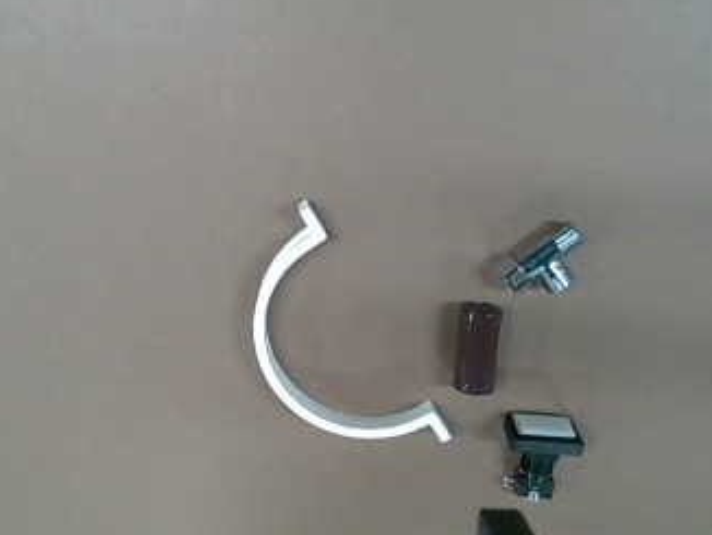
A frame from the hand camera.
Estimate how far from the lens pixel (588, 444) is. Give it in centimeters. 65.2 cm
How far is pixel (472, 164) from where the picture was taken (centimeters)? 59.6 cm
what's the real distance pixel (588, 444) to pixel (212, 271)
Give it in centimeters. 30.7 cm
What is the depth value of pixel (396, 250) (centimeters)? 60.9 cm
How far back from the lens is pixel (540, 464) (centimeters)? 63.2 cm
